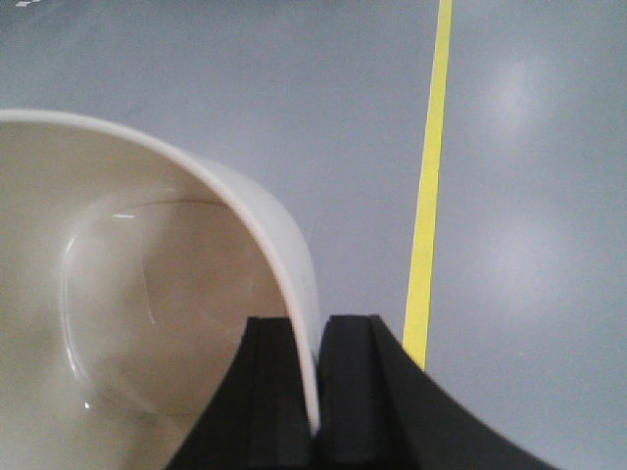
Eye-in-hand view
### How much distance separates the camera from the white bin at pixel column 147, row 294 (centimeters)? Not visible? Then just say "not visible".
~18.4 cm

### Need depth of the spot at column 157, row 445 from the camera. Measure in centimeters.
~18.0 cm

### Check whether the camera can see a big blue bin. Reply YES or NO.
NO

